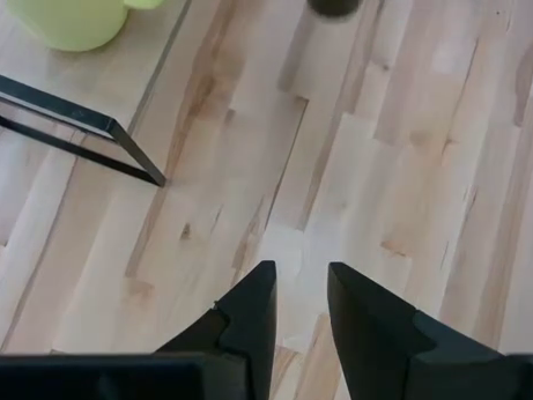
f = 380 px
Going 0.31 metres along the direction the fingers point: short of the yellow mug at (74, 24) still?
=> No.
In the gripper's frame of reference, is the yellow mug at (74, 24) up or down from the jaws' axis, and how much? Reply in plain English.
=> In the tool frame, the vertical correction needed to align with the yellow mug at (74, 24) is 0.089 metres up.
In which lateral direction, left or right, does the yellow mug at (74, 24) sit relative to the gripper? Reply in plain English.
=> With respect to the fingers, the yellow mug at (74, 24) is located on the left.
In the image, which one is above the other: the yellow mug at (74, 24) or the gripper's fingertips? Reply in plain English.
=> In the image, the yellow mug at (74, 24) is above the gripper's fingertips.
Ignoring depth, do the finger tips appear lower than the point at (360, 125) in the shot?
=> Yes.
